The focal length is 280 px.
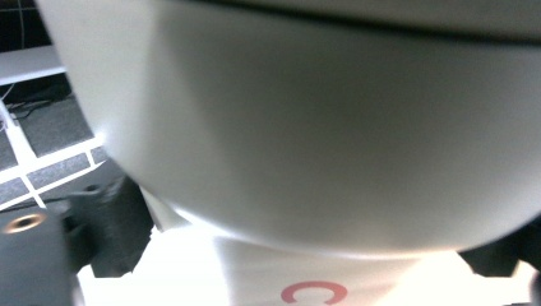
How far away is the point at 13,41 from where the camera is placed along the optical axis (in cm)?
152.5

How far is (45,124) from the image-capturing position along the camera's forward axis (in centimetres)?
158.6

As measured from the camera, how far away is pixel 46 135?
1.53 m

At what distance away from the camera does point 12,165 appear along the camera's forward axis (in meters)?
1.34

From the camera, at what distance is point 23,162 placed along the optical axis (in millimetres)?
1369

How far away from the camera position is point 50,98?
5.681 feet

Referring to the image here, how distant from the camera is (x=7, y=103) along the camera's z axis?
1.57m

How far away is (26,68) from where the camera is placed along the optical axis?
147.1 cm
